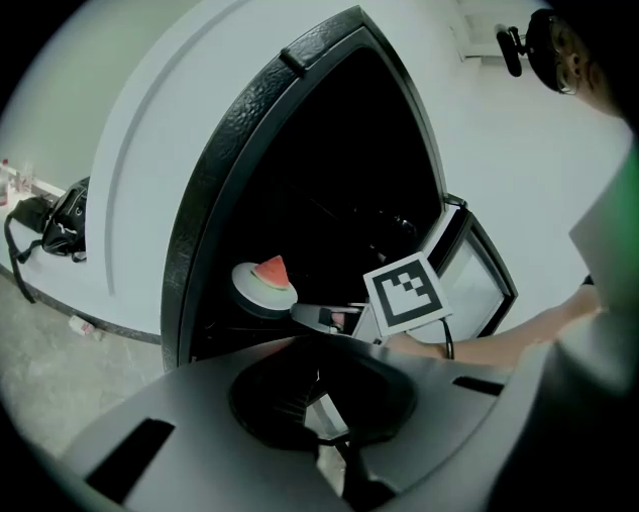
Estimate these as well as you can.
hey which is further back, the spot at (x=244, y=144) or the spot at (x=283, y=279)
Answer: The more distant is the spot at (x=283, y=279).
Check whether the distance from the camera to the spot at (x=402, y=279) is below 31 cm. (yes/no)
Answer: yes
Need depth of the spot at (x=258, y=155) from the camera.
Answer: The camera is 8.6 cm from the spot at (x=258, y=155).
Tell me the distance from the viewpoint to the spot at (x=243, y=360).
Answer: That's 6.1 cm.
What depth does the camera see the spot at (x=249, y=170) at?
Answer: About 8.8 cm from the camera.
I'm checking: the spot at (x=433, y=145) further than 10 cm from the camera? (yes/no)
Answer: yes
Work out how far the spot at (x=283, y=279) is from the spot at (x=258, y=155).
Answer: I get 27.1 cm.
